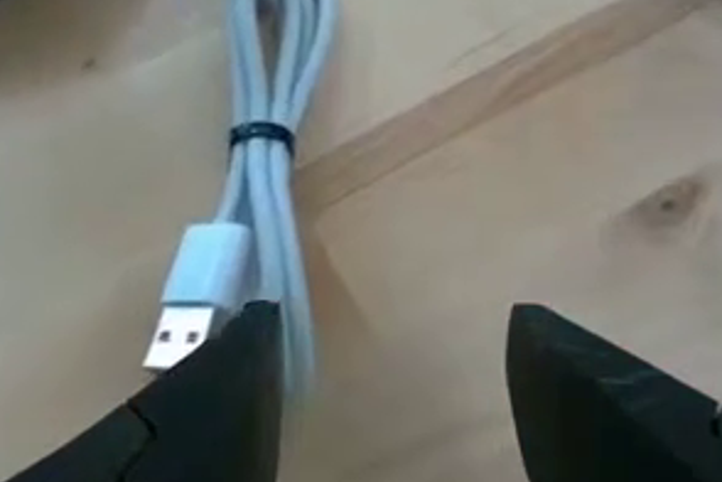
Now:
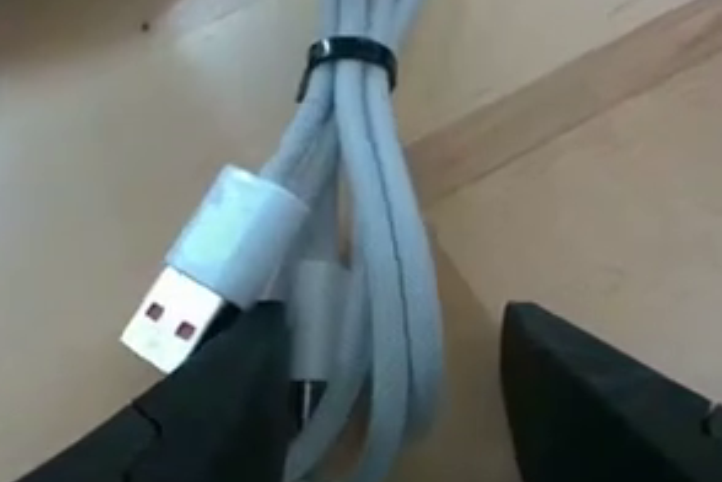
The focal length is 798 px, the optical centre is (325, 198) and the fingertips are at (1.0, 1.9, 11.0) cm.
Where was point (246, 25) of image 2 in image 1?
[176, 64]
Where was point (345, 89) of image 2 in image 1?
[255, 160]
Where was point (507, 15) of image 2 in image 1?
[378, 61]
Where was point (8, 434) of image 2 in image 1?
[14, 401]
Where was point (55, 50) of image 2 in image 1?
[15, 81]
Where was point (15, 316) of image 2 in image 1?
[6, 303]
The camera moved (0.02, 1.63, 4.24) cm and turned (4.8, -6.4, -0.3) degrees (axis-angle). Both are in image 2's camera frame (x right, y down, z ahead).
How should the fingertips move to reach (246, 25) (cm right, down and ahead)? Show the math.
Match in image 1: (176, 64)
Lens distortion: small
Corrected for the turn = (176, 64) rotated by (-4.8, 6.4, 0.3) degrees = (268, 133)
Parallax in y = 133 − 25 = 108 px
Pixels from centre = 133 − 198 = -65 px
Depth = (focal length × move down − pixels from centre × move ahead) ÷ parallax = (798 × 1.63 − (-65) × 4.24) ÷ 108 = (1300.74 − (-275.6)) ÷ 108 = 1576.34 ÷ 108 = 14.6 cm
Right of the camera = (x − centre x) × depth ÷ focal length = (246 − 325) × 14.6 ÷ 798 = -1.4 cm
Down from the camera = (y − centre y) × depth ÷ focal length = (25 − 198) × 14.6 ÷ 798 = -3.2 cm
From the fingertips = (right, down, depth) − fingertips = (-1.4, -3.2, 14.6) − (1.0, 1.9, 11.0) = (-2.4, -5.1, 3.6) cm
Would the fingertips close on that exact spot? no
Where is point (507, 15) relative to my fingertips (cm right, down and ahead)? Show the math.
Match in image 1: (378, 61)
Lens distortion: small
Corrected for the turn = (378, 61) rotated by (-4.8, 6.4, 0.3) degrees = (468, 128)
Parallax in y = 128 − 15 = 113 px
Pixels from centre = 128 − 198 = -70 px
Depth = (focal length × move down − pixels from centre × move ahead) ÷ parallax = (798 × 1.63 − (-70) × 4.24) ÷ 113 = (1300.74 − (-296.8)) ÷ 113 = 1597.54 ÷ 113 = 14.1 cm
Right of the camera = (x − centre x) × depth ÷ focal length = (507 − 325) × 14.1 ÷ 798 = 3.2 cm
Down from the camera = (y − centre y) × depth ÷ focal length = (15 − 198) × 14.1 ÷ 798 = -3.2 cm
From the fingertips = (right, down, depth) − fingertips = (3.2, -3.2, 14.1) − (1.0, 1.9, 11.0) = (2.2, -5.1, 3.1) cm
Would the fingertips close on that exact spot? no
